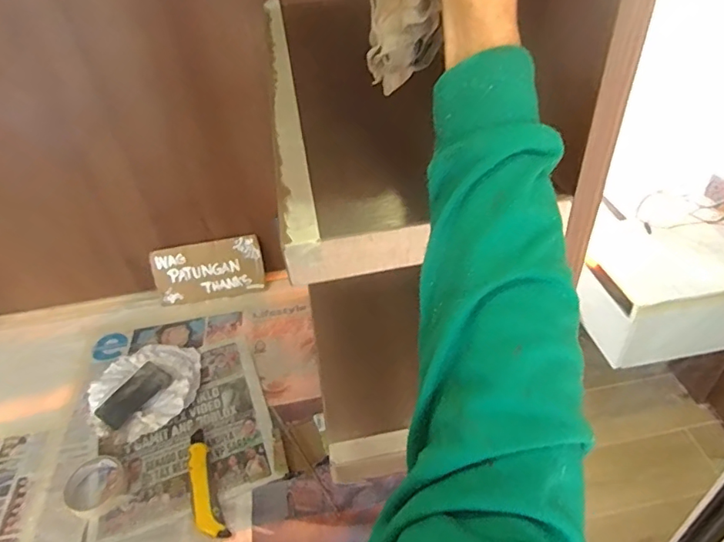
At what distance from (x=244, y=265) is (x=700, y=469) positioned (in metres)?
1.29

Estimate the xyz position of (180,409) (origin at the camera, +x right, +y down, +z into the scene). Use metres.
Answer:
(-0.299, 0.229, 0.835)

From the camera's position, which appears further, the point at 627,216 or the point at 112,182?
the point at 627,216

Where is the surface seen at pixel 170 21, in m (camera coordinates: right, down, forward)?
(-0.302, -0.394, 0.801)

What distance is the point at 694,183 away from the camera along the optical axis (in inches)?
56.12

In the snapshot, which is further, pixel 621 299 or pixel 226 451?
pixel 621 299

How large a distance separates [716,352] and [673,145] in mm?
625

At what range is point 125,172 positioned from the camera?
3.129 ft

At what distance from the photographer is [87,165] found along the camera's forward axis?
0.95 metres

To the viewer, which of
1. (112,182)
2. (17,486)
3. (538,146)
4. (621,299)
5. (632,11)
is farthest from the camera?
(621,299)

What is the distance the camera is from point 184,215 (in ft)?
3.26

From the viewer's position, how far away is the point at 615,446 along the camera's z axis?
1.54 meters

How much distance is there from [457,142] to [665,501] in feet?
4.94

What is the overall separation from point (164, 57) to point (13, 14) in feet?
0.67

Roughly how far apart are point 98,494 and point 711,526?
1091 millimetres

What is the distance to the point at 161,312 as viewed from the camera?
1.02 meters

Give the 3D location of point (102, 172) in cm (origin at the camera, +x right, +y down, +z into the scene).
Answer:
(-49.0, -18.7, 95.9)

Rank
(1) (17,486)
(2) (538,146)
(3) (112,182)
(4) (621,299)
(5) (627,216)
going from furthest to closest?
(5) (627,216) → (4) (621,299) → (3) (112,182) → (1) (17,486) → (2) (538,146)

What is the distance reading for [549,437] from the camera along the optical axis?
21.1cm

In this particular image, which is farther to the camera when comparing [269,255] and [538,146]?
[269,255]

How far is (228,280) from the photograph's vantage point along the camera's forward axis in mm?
1049

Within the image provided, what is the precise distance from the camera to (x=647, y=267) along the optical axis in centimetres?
149.6

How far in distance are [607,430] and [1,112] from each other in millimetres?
1723
